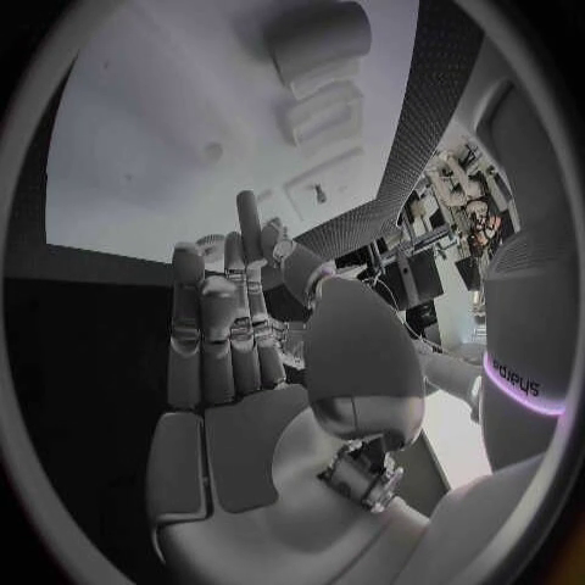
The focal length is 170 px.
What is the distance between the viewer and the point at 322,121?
12.2cm

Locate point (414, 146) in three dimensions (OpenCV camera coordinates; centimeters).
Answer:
(20.2, -18.4, 17.5)

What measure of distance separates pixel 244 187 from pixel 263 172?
0.027 meters

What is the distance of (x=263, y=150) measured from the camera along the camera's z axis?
0.450 ft

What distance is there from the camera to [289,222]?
0.286m

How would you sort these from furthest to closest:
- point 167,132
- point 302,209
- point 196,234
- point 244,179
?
point 302,209 > point 196,234 > point 244,179 > point 167,132

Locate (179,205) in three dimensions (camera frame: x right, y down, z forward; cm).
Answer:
(-12.0, -7.7, 15.0)

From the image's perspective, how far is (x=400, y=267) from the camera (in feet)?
3.661

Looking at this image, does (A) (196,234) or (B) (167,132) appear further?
(A) (196,234)

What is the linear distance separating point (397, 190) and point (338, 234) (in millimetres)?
191

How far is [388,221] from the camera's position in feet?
1.560

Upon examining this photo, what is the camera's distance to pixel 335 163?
0.595ft

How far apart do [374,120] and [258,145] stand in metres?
0.128

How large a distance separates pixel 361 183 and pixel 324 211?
0.264 ft

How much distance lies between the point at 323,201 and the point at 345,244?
1.272ft

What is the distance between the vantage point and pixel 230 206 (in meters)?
0.194

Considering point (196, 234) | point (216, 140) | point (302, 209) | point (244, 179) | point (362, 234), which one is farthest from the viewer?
point (362, 234)

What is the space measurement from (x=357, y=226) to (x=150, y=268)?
1.651 ft

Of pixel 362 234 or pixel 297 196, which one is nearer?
pixel 297 196

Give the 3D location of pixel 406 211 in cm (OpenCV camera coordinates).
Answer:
(93.3, -50.6, 103.8)

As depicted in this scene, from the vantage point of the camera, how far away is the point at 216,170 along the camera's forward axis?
0.134m

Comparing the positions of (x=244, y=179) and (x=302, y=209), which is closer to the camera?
(x=244, y=179)

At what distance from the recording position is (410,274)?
3.565 feet
